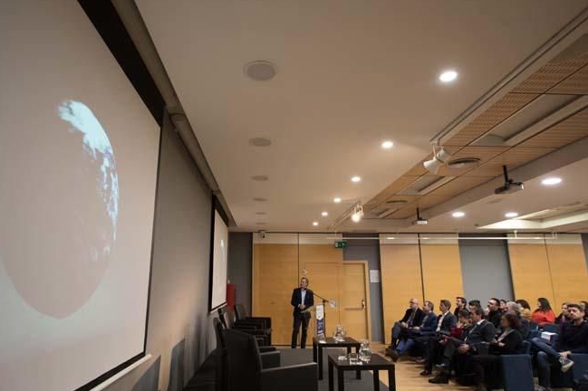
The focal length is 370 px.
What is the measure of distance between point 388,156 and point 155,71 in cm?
264

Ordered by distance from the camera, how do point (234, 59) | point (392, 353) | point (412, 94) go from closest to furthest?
point (234, 59) → point (412, 94) → point (392, 353)

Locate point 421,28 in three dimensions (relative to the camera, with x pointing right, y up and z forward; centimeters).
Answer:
(74, 98, 223)

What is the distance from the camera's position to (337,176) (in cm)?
506

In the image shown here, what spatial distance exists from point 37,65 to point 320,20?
1462 mm

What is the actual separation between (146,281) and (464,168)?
4.59 m

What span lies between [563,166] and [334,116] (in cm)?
338

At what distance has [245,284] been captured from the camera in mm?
10027

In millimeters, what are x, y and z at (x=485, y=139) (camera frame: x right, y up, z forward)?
(2260, 660, 4550)

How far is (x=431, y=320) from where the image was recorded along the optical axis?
24.2 ft

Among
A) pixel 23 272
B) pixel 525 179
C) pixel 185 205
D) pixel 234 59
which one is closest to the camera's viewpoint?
pixel 23 272

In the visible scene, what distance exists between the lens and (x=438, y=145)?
3.89 meters

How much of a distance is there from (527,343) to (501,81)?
425 cm

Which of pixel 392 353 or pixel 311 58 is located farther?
pixel 392 353

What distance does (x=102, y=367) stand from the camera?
1.96m

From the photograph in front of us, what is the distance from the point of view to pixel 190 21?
2.08 m

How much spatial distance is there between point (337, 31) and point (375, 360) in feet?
12.5

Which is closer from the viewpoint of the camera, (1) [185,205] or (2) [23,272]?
(2) [23,272]

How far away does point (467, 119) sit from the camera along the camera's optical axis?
10.9 feet

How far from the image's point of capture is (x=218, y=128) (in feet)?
11.5

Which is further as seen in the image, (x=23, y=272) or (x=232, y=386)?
(x=232, y=386)

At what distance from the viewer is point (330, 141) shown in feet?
12.7

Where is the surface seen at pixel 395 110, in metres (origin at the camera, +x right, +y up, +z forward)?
(0.86, 0.73, 3.24)
